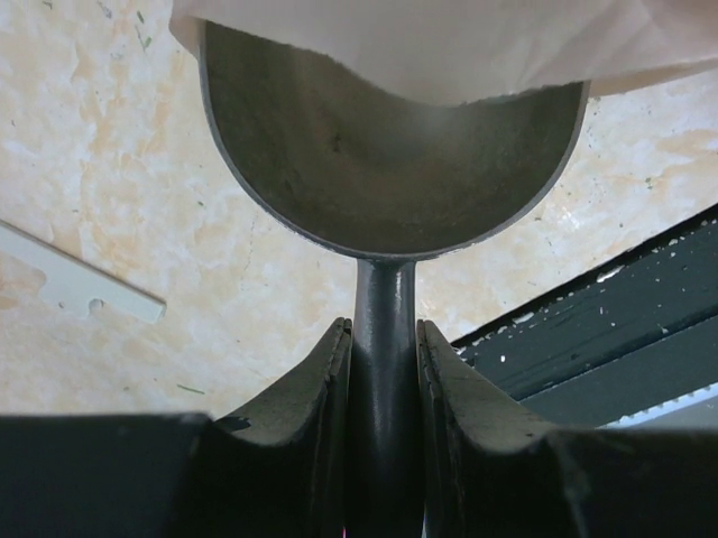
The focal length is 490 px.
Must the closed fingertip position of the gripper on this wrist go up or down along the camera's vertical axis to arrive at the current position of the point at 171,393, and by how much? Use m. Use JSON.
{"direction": "down", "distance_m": 0.099}

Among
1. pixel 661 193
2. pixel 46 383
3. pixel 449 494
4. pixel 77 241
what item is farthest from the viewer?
pixel 46 383

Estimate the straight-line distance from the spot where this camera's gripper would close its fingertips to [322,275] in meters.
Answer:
0.212

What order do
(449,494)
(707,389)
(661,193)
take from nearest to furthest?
(449,494)
(661,193)
(707,389)

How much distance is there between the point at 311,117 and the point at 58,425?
0.399 feet

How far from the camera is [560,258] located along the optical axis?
30.7cm

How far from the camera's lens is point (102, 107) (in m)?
0.330

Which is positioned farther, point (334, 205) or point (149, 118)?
point (149, 118)

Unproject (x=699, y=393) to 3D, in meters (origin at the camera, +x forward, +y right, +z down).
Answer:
(0.328, 0.242, 0.089)

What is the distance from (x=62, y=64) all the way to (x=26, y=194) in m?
0.116

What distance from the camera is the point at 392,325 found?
0.123 meters

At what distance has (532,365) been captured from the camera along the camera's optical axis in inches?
13.87

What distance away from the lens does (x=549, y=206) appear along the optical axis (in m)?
0.292

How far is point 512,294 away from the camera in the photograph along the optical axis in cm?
32.9

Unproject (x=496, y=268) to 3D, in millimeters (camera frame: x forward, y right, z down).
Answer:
(322, 93, 0)

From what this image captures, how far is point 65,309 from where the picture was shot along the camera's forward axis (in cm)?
41.4

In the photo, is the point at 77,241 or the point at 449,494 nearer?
the point at 449,494

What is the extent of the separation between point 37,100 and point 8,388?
1.107 ft

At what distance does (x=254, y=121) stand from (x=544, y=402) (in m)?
0.320

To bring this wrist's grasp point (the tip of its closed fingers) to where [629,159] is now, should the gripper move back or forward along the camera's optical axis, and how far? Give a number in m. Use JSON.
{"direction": "forward", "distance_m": 0.118}

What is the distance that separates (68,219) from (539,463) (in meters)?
0.424

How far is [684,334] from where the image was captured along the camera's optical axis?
30.7 cm

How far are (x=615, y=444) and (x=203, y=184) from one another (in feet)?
1.121

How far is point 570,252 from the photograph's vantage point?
304mm

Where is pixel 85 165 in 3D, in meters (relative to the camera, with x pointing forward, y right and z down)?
(0.356, -0.195, -0.074)

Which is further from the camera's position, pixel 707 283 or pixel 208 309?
pixel 208 309

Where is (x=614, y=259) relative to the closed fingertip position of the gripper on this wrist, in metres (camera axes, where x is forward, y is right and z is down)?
(0.151, 0.155, -0.025)
